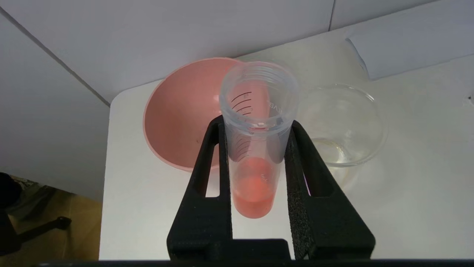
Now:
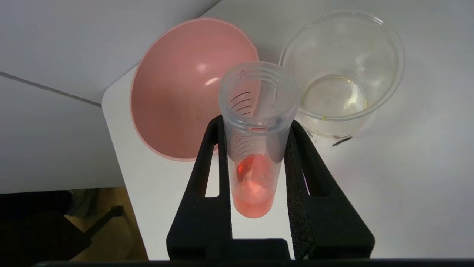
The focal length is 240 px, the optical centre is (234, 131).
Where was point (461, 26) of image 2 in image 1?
[429, 131]
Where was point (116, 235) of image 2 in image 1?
[49, 251]
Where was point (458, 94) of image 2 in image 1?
[422, 182]
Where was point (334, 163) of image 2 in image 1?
hidden
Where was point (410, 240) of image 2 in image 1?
out of view
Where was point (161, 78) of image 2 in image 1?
[179, 96]
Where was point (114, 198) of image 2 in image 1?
[65, 208]
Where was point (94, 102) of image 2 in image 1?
[105, 100]
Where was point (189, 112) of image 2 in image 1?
[191, 134]
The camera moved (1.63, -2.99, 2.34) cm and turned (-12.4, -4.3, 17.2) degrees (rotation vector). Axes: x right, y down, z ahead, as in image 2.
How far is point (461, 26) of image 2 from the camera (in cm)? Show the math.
In image 1: (429, 131)
Lens distortion: small
With the camera's turn undone = (429, 131) rotated by (12.4, 4.3, -17.2) degrees = (454, 8)
Shift in y = 8 − 26 = -18 px
Pixels from centre = 8 − 131 = -123 px
Depth = (focal length × move down − pixels from centre × move ahead) ÷ shift = (240 × (-2.99) − (-123) × 2.34) ÷ (-18) = (-717.6 − (-287.82)) ÷ (-18) = -429.78 ÷ (-18) = 23.9 cm
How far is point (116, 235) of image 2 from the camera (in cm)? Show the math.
In image 1: (49, 251)
Lens distortion: small
With the camera's turn undone = (49, 251) rotated by (12.4, 4.3, -17.2) degrees = (121, 227)
Shift in y = 227 − 235 = -8 px, too small to triangulate
Depth by eye ≈ 127.6 cm
